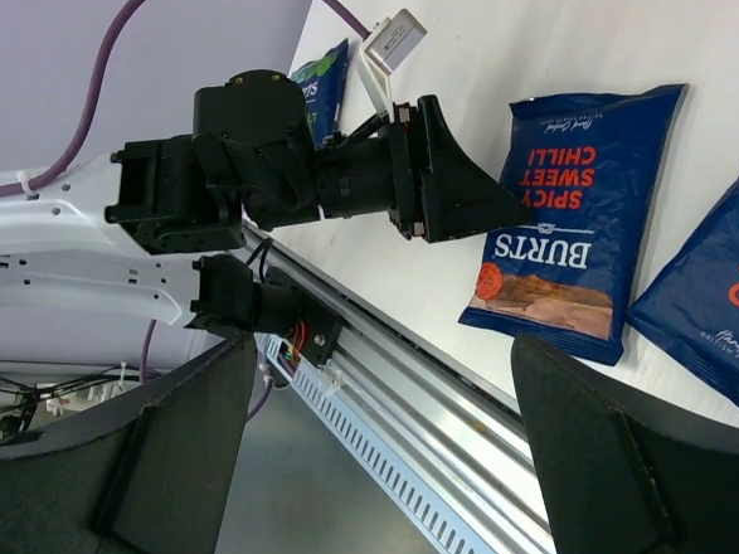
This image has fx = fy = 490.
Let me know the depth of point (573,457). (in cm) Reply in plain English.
In camera coordinates, point (573,457) has a depth of 9.9 cm.
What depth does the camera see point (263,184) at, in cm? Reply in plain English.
Point (263,184) appears at a camera distance of 31.9 cm.
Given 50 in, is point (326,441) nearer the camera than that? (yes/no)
yes
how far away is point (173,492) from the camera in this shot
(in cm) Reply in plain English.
Point (173,492) lies at roughly 9.3 cm from the camera.
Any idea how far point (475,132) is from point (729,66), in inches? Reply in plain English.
The Euclidean distance from point (475,132) to point (729,66) measures 8.2 in.
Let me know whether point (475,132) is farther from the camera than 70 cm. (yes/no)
no
